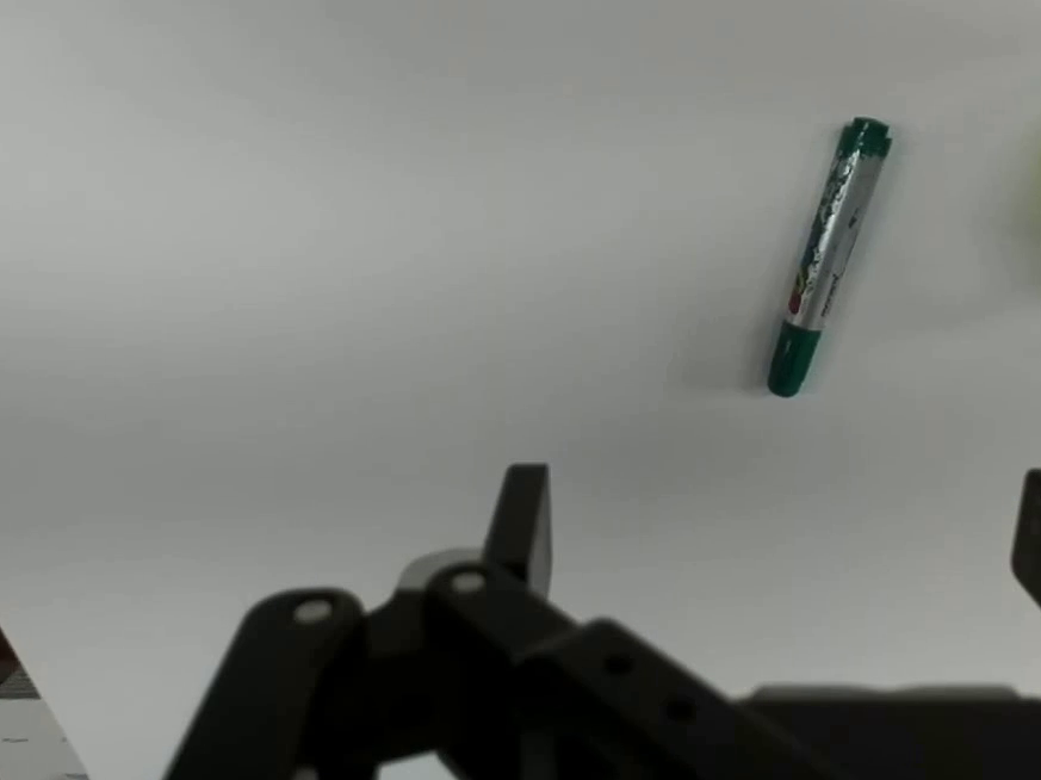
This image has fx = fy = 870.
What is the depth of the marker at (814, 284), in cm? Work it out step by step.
Physical size ~ 12.0 cm
Opposite edges: (775, 394), (873, 120)
Size in pixels = sqrt((873 - 775)**2 + (394 - 120)**2) = 291 px
Depth = focal length * physical size / size in pixels = 870 * 12.0 / 291 = 35.9 cm
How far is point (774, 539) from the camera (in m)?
0.431
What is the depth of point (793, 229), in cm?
37.3
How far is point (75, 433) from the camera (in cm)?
42.8
